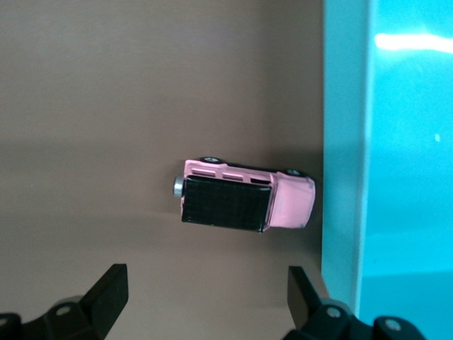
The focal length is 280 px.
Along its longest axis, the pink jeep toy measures 12.6 cm.
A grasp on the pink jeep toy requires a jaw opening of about 5.7 cm.
